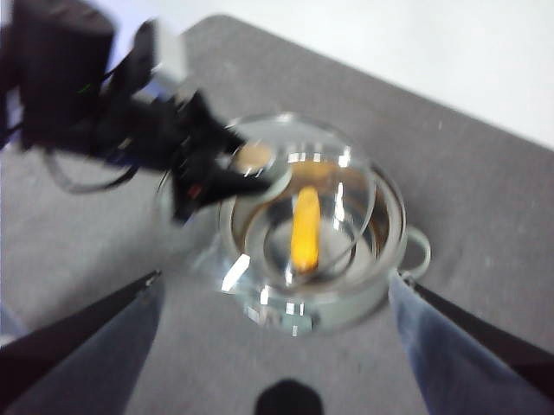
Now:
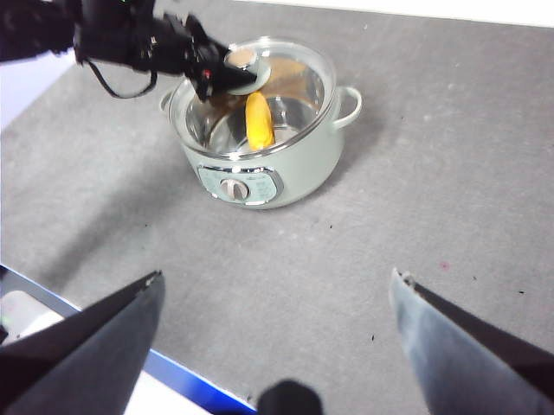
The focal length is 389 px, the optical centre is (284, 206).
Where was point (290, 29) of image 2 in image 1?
[358, 103]
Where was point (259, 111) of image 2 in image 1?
[307, 218]
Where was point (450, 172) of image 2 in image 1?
hidden
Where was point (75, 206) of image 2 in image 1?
[91, 253]
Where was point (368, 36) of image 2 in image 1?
[440, 138]
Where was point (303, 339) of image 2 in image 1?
out of view
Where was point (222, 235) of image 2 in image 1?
[239, 341]
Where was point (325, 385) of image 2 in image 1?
out of view
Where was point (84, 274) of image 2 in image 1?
hidden
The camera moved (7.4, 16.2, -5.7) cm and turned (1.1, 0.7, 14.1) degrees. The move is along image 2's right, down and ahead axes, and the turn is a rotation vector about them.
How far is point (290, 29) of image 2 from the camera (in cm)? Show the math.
In image 1: (358, 103)
Lens distortion: small
Corrected for the turn = (358, 103) rotated by (-1.1, -0.7, -14.1) degrees = (327, 97)
Disparity in y = 97 - 29 = 68 px
Pixels from centre = 97 - 206 = -109 px
Depth = (focal length * move down - pixels from centre * move ahead) / disparity = (389 * 16.2 - (-109) * (-5.7)) / 68 = (6301.8 - 621.3) / 68 = 5680.5 / 68 = 83.5 cm
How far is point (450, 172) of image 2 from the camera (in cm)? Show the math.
In image 1: hidden, so can't triangulate
Depth by eye: about 57.5 cm
